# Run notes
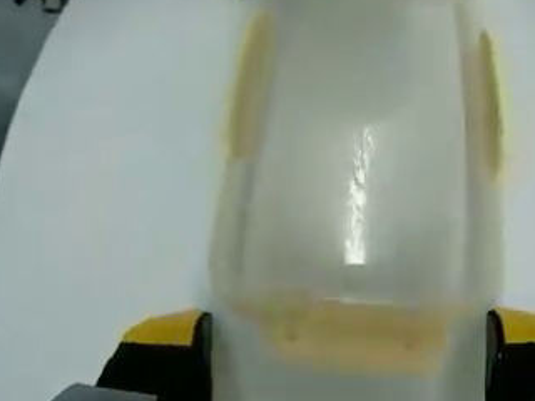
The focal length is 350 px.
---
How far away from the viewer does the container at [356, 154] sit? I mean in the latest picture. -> 0.141 m
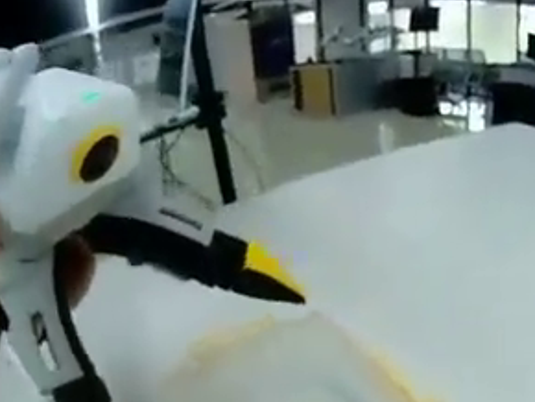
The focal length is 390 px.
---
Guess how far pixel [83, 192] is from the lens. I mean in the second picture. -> 0.153 m
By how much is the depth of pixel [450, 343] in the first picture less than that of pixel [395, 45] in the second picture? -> 4.686 m
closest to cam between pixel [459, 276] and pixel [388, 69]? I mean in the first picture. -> Pixel [459, 276]
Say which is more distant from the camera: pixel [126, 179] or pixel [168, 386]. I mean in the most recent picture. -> Pixel [168, 386]
